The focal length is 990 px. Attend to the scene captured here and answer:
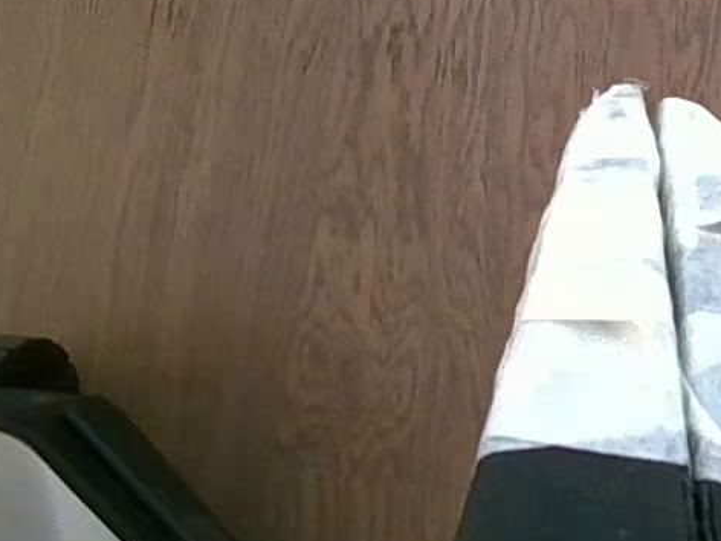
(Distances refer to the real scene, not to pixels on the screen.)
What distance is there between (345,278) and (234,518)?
173 millimetres

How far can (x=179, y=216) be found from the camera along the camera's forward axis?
0.700m

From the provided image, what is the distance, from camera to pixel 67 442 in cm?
45.5

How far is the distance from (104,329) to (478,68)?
0.306 m

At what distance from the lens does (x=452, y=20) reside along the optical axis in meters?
0.662

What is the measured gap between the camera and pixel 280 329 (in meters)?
0.689

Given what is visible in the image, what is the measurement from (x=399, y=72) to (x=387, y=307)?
159 millimetres

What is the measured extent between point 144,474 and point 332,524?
238mm

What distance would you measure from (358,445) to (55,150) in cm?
28.7

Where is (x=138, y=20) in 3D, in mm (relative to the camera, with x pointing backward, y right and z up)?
(-703, -149, 172)

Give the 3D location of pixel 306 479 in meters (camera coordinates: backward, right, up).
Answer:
(-0.688, -0.032, -0.137)

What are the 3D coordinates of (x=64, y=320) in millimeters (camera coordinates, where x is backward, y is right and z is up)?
(-716, -193, -31)

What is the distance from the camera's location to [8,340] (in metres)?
0.663

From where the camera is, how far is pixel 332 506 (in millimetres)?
685

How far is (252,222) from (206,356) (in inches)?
3.72

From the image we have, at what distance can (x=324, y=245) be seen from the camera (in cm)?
68.2

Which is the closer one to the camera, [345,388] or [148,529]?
[148,529]

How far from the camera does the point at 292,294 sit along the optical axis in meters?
0.687

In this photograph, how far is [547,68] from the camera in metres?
0.650

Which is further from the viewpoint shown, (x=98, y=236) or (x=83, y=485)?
(x=98, y=236)
